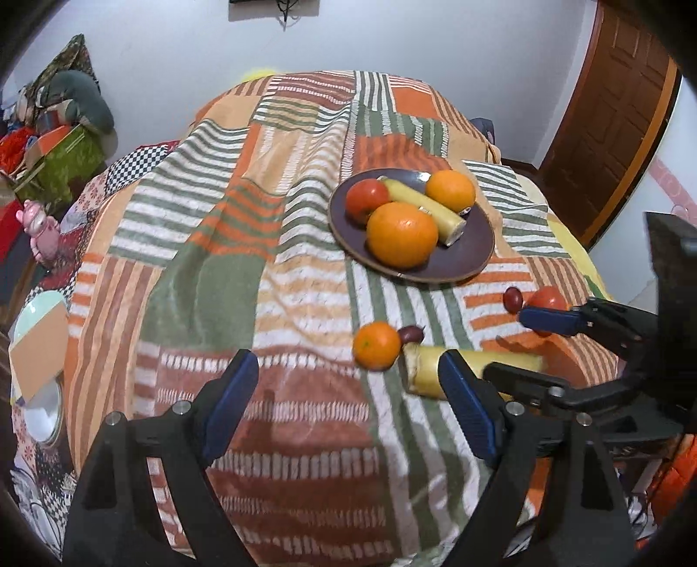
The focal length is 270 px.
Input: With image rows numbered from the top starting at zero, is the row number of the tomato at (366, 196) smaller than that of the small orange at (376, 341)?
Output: yes
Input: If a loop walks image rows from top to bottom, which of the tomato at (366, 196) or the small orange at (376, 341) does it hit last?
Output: the small orange
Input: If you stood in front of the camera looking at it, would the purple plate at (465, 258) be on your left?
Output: yes
